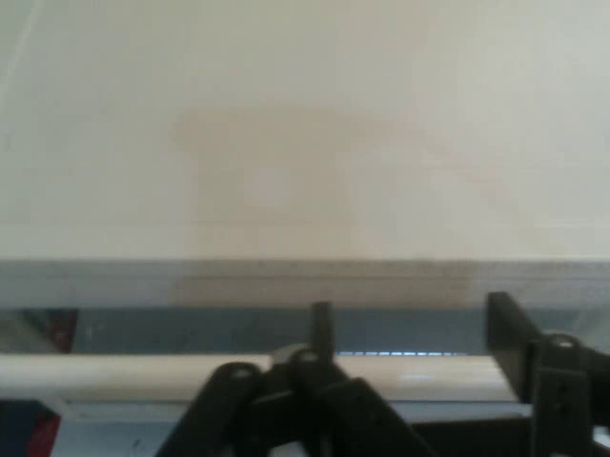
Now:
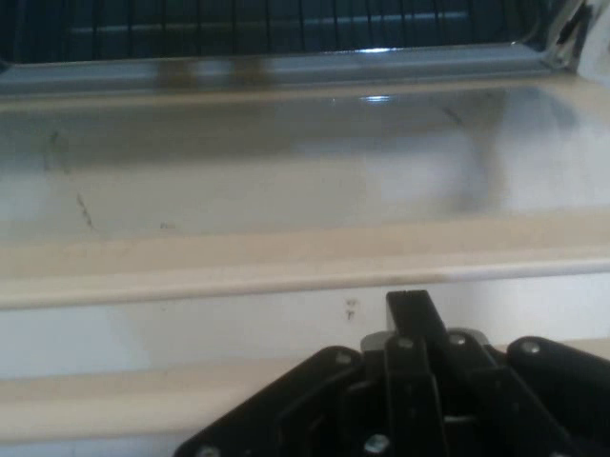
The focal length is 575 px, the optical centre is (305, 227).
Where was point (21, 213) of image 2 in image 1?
out of view
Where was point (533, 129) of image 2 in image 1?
out of view
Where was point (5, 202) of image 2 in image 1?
out of view
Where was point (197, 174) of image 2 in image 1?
out of view
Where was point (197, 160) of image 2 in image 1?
out of view
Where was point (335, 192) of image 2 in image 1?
out of view
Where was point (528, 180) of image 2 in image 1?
out of view
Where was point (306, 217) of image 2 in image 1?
out of view
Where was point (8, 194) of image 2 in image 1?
out of view
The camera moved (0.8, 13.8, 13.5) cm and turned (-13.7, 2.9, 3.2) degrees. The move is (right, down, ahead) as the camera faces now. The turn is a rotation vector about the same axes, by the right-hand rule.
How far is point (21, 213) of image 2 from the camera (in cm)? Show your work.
Match in image 1: out of view, so can't triangulate
Estimated depth ≈ 39.2 cm
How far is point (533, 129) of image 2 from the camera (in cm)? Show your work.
Match in image 1: out of view, so can't triangulate
Estimated depth ≈ 42.3 cm
